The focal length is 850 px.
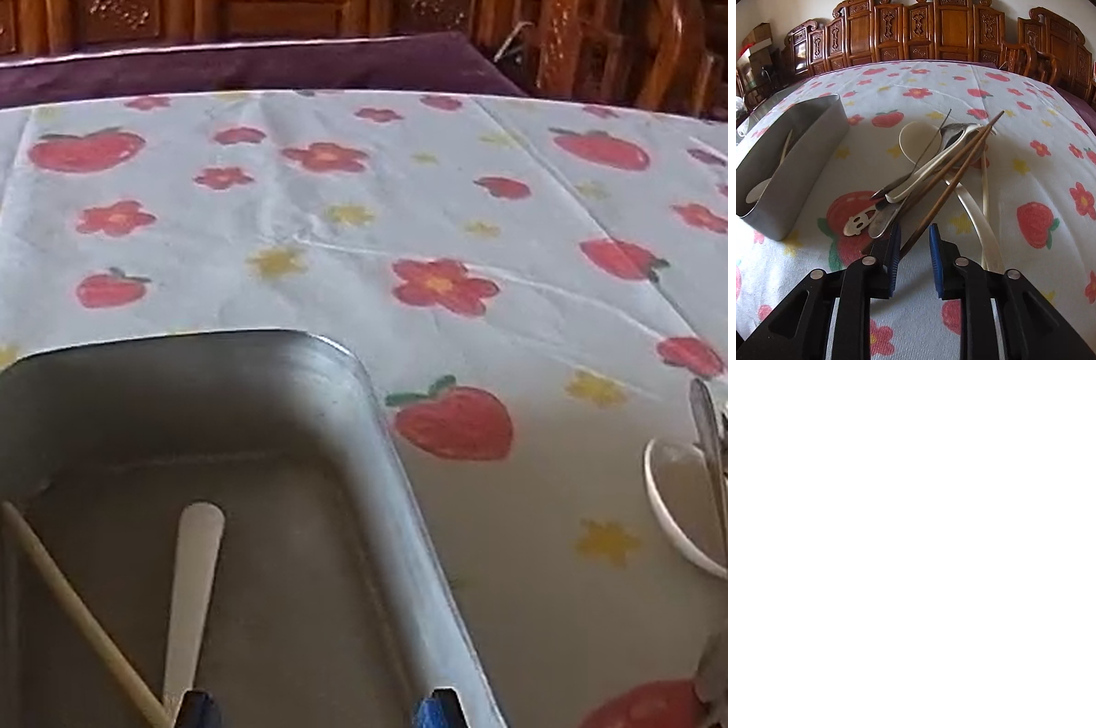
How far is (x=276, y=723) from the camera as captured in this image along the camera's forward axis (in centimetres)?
22.2

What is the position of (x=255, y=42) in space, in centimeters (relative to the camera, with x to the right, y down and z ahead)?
(-15.5, -48.1, 118.8)

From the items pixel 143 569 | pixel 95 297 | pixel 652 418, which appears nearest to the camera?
pixel 143 569

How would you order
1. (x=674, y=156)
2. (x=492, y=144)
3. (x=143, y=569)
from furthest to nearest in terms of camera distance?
(x=674, y=156) → (x=492, y=144) → (x=143, y=569)

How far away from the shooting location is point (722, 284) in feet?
1.552

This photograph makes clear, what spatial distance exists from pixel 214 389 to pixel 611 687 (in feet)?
0.540

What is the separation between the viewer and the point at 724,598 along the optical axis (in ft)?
0.905

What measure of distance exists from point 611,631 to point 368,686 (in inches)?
3.34

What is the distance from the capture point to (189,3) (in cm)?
118.3

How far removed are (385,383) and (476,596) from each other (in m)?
0.116

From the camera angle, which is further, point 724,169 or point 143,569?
point 724,169

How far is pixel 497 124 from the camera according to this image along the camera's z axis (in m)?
0.651

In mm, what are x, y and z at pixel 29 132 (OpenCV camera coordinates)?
(-240, -177, 571)

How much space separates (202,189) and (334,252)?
0.110 metres

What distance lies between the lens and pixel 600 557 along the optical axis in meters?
0.287

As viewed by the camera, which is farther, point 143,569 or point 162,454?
point 162,454

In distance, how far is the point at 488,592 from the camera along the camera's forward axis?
26.9 centimetres

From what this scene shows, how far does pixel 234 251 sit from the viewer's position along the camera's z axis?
438 mm

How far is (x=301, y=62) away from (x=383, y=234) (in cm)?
73.1

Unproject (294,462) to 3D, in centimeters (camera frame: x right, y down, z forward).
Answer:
(-2.5, 3.6, 30.7)

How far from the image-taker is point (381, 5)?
1.245 meters

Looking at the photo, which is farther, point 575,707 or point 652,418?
point 652,418

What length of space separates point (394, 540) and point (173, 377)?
95mm
